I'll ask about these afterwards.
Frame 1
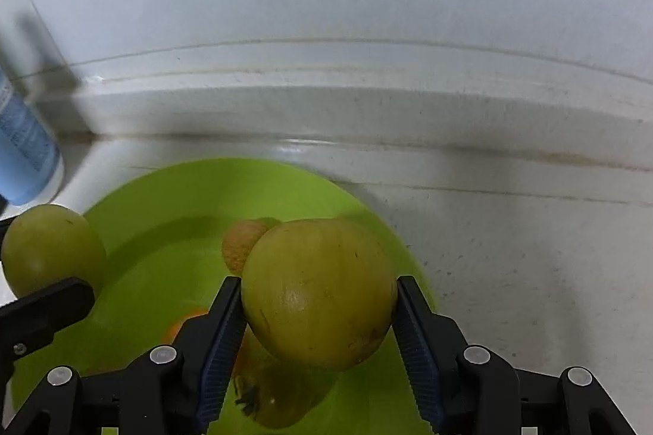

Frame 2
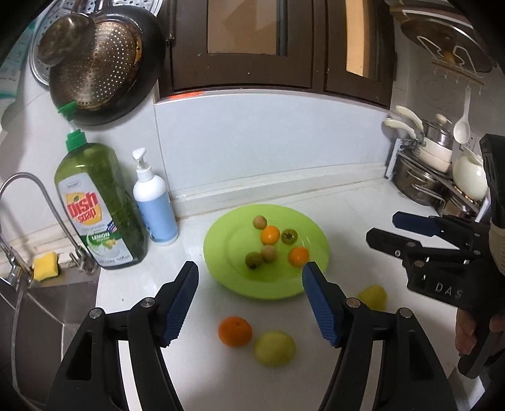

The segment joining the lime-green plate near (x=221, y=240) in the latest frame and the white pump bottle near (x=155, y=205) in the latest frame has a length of 13.1 cm.
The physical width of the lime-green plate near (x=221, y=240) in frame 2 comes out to 22.0 cm.
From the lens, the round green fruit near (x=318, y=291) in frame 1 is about 9.6 cm away.
